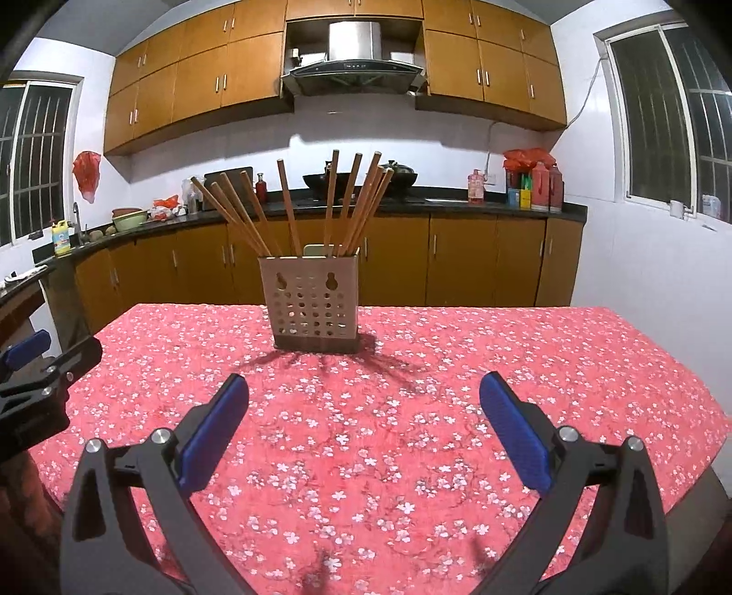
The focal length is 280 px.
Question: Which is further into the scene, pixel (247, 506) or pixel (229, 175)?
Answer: pixel (229, 175)

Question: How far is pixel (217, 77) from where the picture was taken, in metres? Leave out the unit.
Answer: 1.21

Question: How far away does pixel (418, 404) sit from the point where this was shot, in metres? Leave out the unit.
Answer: 0.30

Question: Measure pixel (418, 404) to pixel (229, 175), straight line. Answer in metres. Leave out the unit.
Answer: 2.09

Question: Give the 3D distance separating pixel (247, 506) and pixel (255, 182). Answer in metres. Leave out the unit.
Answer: 2.07

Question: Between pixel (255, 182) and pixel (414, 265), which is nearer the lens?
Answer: pixel (414, 265)

